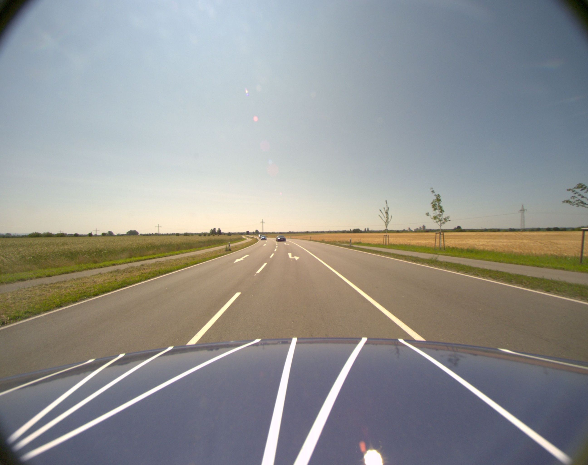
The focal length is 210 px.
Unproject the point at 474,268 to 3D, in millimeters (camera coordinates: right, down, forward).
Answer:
(8658, 1645, 9959)

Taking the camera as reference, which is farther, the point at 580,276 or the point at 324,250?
the point at 324,250

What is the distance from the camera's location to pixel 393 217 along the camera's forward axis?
2879 cm

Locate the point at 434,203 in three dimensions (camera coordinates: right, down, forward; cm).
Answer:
(1297, -296, 1930)

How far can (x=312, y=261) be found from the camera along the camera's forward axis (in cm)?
1246

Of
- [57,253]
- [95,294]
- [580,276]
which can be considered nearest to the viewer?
[95,294]

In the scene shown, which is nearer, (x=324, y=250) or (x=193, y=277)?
(x=193, y=277)

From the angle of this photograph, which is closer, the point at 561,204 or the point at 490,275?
the point at 490,275

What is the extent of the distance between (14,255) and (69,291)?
9.99 meters

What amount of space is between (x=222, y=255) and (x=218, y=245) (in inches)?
791

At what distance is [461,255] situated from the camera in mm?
16029

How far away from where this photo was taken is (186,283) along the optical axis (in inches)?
304

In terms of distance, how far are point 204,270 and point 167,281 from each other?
6.97 ft

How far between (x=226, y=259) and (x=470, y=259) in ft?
55.7

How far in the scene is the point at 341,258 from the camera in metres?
13.9

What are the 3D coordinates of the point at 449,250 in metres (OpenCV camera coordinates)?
(13.84, 1.42, 18.50)

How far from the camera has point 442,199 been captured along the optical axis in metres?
19.1

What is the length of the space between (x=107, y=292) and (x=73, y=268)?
10191 millimetres

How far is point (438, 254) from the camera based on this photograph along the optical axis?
1712 cm

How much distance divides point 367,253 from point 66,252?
70.4 ft

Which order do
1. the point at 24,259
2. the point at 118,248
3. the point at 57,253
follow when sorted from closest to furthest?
the point at 24,259 < the point at 57,253 < the point at 118,248

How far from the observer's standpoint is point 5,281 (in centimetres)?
934

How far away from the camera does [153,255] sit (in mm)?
20275
